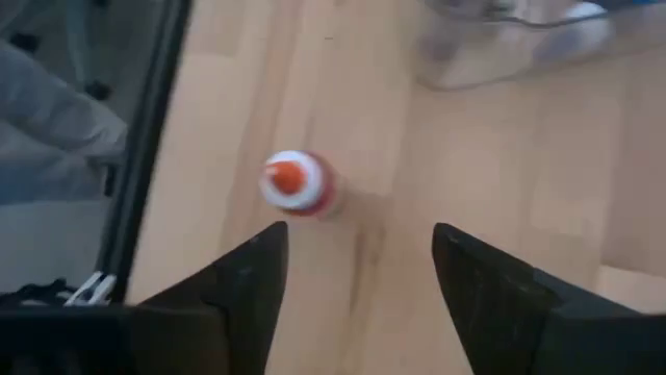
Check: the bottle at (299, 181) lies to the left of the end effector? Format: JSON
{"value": true}
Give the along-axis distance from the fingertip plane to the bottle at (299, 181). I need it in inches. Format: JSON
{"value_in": 2.0}
